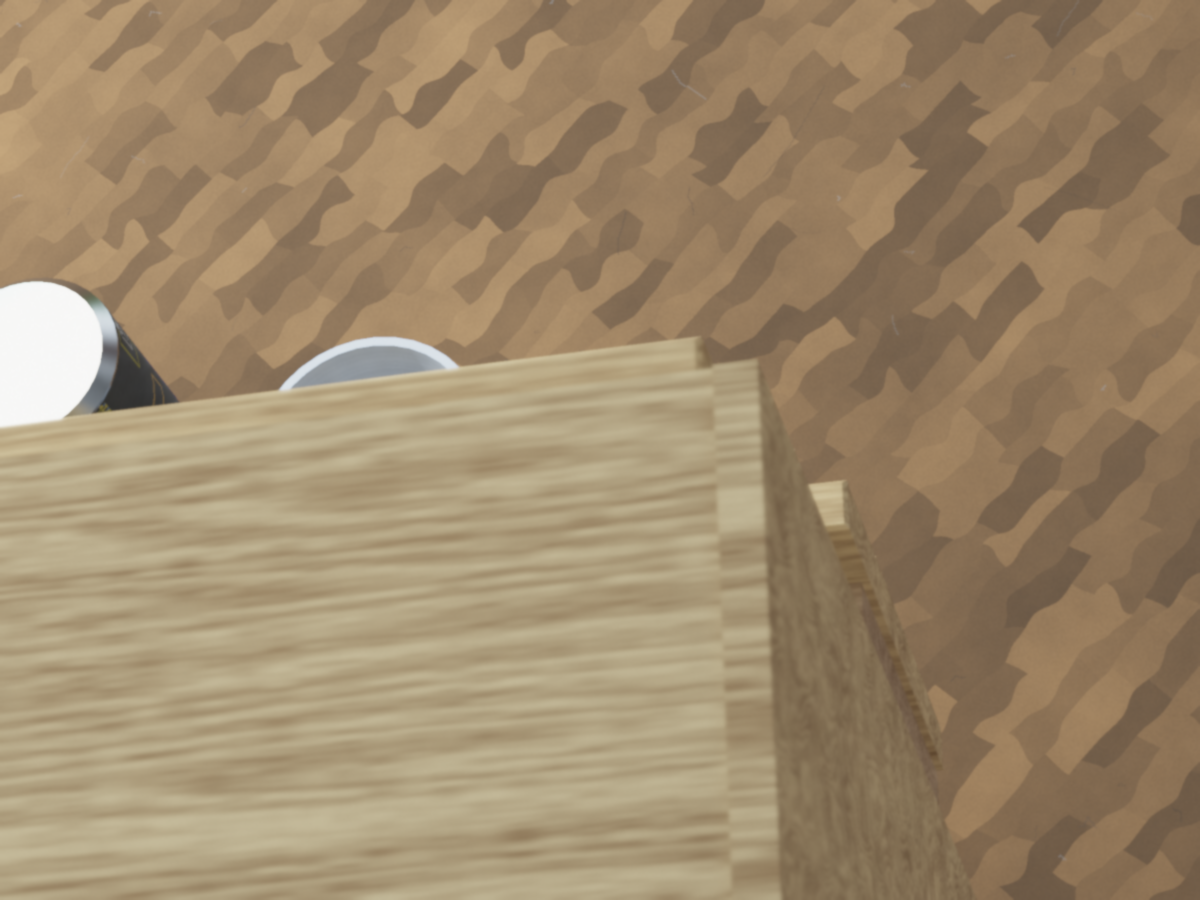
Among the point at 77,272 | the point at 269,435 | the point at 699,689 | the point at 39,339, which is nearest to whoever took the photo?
the point at 699,689

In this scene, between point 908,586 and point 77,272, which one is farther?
point 77,272

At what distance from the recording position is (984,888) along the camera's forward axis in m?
0.982

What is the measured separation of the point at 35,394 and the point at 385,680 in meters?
0.538

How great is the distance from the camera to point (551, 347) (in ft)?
3.633

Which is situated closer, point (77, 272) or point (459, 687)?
point (459, 687)

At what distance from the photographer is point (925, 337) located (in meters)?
1.074

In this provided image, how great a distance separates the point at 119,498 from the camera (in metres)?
0.515

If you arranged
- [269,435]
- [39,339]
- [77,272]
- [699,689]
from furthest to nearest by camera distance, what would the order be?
[77,272] → [39,339] → [269,435] → [699,689]

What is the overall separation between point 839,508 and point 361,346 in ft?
1.217

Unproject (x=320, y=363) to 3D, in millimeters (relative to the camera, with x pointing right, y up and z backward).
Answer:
(-93, 29, -1025)

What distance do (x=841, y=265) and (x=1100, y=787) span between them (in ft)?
0.714

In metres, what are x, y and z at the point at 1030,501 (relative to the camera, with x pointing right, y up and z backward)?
(0.145, -0.017, -1.037)

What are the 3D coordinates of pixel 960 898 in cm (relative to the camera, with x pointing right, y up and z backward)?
(8.3, -10.4, -70.9)

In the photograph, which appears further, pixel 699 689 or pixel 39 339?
pixel 39 339

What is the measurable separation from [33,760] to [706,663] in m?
0.111

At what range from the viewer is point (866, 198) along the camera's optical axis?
110.4 cm

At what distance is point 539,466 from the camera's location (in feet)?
1.637

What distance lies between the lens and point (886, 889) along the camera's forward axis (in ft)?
1.900

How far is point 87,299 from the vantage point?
1.015m

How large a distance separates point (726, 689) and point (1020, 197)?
2.106 feet

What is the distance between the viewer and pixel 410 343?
1020 mm

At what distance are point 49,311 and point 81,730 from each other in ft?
1.755
